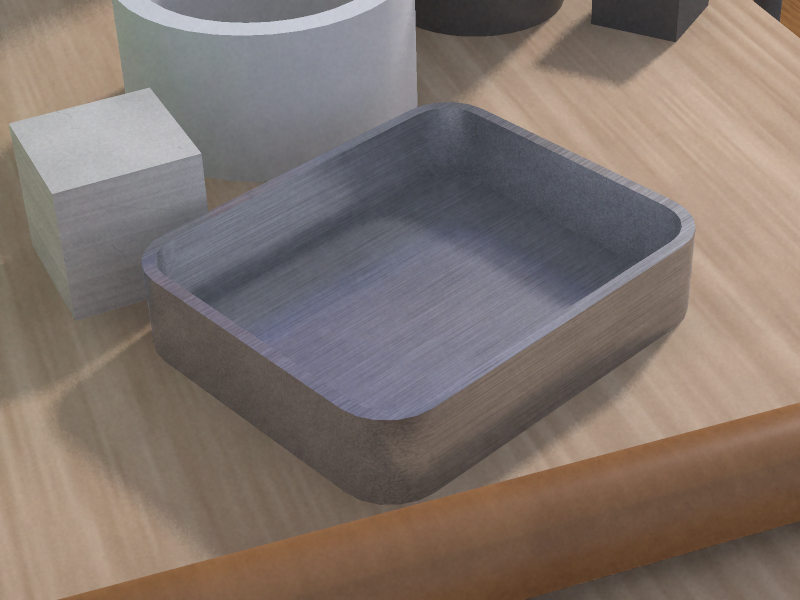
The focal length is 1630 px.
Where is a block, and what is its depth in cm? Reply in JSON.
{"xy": [105, 193], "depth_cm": 41.1}
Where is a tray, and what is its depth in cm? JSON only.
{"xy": [418, 295], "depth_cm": 42.7}
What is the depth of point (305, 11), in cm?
53.7
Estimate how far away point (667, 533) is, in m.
0.336
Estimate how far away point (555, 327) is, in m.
0.378
